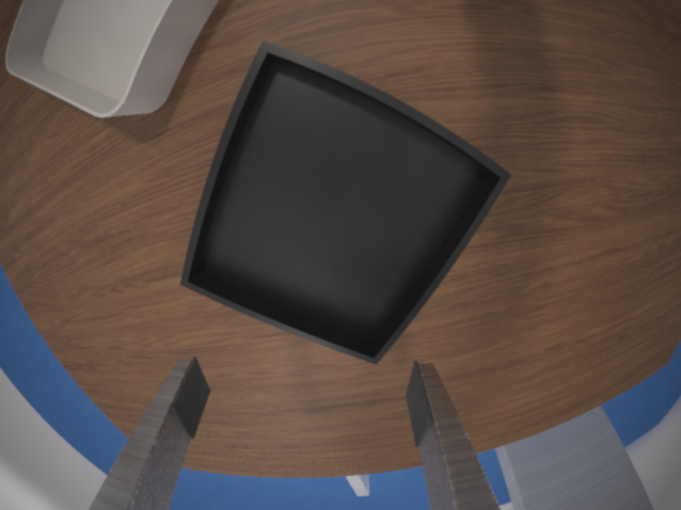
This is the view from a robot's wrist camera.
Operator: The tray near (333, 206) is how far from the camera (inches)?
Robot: 8 inches.
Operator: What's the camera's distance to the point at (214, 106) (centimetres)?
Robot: 17 centimetres.
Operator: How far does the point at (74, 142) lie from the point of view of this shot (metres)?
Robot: 0.18 metres.
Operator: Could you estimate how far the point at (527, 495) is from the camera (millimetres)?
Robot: 726 millimetres.
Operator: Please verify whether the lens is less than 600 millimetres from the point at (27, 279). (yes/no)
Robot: Yes.
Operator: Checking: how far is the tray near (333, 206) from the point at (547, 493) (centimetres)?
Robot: 137 centimetres.
